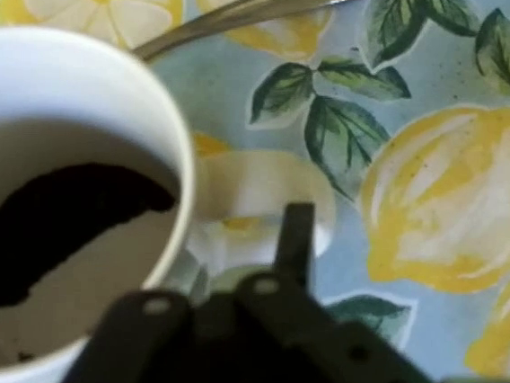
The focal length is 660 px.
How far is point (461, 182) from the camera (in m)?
0.260
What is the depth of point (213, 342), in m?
0.113
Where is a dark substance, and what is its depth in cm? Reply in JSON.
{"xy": [85, 198], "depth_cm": 22.1}
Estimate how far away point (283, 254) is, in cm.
13.4
